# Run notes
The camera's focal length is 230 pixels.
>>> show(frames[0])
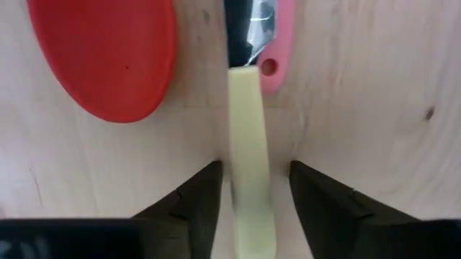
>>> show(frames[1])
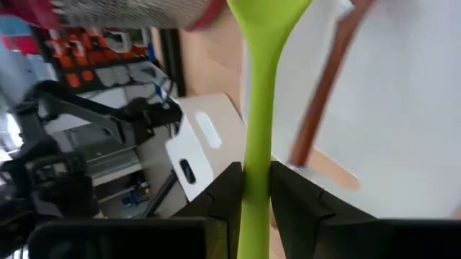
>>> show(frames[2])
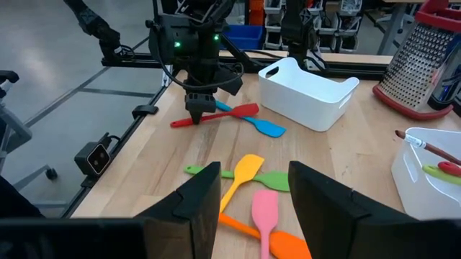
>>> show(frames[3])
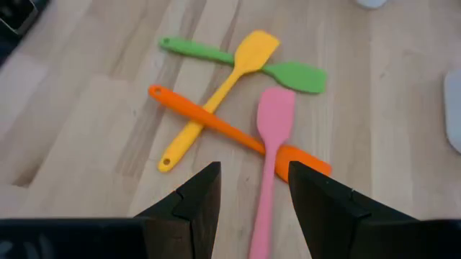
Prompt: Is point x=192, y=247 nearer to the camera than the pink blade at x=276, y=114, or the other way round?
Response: Point x=192, y=247.

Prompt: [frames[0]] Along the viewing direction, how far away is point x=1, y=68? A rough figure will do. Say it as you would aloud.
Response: Eight centimetres.

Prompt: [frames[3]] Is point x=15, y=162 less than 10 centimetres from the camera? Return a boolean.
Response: False

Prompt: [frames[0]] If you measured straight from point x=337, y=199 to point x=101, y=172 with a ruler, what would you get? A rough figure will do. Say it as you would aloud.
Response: Eight centimetres.

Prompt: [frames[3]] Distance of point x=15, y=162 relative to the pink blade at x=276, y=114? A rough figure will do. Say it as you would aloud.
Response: Twenty-six centimetres.

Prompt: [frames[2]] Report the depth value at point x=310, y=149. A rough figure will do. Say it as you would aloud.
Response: Forty-seven centimetres.

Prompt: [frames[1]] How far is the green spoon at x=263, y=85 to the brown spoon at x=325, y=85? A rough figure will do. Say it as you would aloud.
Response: Six centimetres.

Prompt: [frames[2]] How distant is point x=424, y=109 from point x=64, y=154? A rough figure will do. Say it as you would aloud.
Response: Two hundred three centimetres.

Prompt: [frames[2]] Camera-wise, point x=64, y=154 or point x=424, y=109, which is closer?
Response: Point x=424, y=109.

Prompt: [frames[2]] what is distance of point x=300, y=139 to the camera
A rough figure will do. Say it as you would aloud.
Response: Forty-nine centimetres.

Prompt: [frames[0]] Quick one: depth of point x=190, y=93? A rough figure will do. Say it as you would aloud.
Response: Eight centimetres.

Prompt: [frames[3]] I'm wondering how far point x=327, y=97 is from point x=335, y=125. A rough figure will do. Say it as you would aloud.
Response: Four centimetres.

